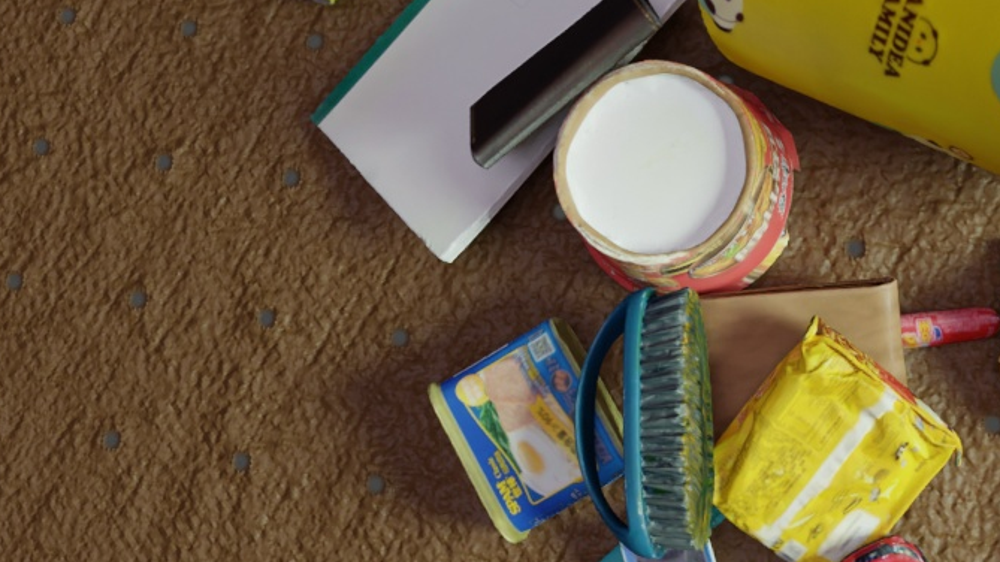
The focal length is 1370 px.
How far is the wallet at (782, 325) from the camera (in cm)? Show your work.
Opposite edges: (709, 369), (904, 348)
Physical span parallel to the image plane ≈ 10.9 cm
Span in the image = √((904 - 709)² + (369 - 348)²) = 196 px
Distance = focal length · physical span / span in the image = 1370 · 10.9 / 196 = 76.2 cm
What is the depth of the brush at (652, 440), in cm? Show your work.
Opposite edges: (637, 290), (652, 558)
Physical span parallel to the image plane ≈ 14.3 cm
Span in the image = √((652 - 637)² + (558 - 290)²) = 268 px
Distance = focal length · physical span / span in the image = 1370 · 14.3 / 268 = 73.1 cm
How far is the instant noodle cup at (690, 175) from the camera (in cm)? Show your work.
Opposite edges: (552, 163), (799, 163)
Physical span parallel to the image plane ≈ 13.7 cm
Span in the image = 799 - 552 = 247 px
Distance = focal length · physical span / span in the image = 1370 · 13.7 / 247 = 76.0 cm
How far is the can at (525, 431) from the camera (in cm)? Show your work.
Opposite edges: (491, 353), (576, 502)
Physical span parallel to the image plane ≈ 9.8 cm
Span in the image = √((576 - 491)² + (502 - 353)²) = 172 px
Distance = focal length · physical span / span in the image = 1370 · 9.8 / 172 = 78.1 cm
